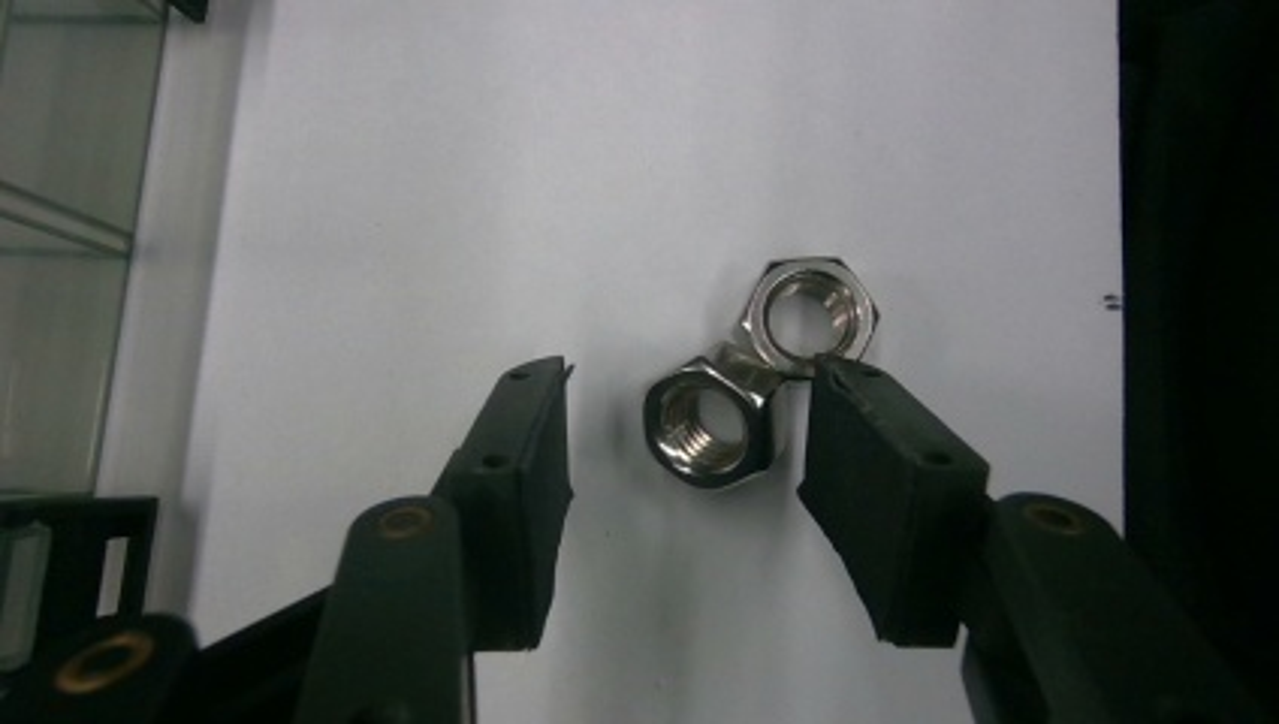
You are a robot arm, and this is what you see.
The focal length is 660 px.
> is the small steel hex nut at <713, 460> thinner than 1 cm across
nope
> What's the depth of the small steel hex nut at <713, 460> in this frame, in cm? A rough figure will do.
The distance from the camera to the small steel hex nut at <713, 460> is 11 cm.
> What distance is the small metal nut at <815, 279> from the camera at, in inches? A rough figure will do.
The small metal nut at <815, 279> appears at a camera distance of 4 in.
